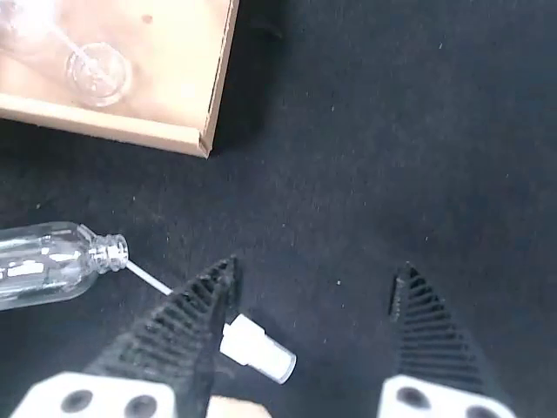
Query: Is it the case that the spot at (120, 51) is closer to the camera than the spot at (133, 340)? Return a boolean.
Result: false
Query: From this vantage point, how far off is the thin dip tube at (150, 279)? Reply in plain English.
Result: The thin dip tube at (150, 279) is at a depth of 23.6 centimeters.
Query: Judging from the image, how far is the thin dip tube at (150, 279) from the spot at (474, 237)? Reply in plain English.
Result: Measured point to point, the thin dip tube at (150, 279) and the spot at (474, 237) are 20.0 centimeters apart.
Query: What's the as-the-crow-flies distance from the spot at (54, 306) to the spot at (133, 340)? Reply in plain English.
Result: The distance of the spot at (54, 306) from the spot at (133, 340) is about 17.7 centimeters.
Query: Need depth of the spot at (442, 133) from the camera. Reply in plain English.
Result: Along the camera's viewing axis, the spot at (442, 133) is 24.2 centimeters out.
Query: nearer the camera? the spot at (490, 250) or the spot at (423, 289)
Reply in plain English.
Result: When the spot at (490, 250) and the spot at (423, 289) are compared by distance to the camera, the closer is the spot at (423, 289).
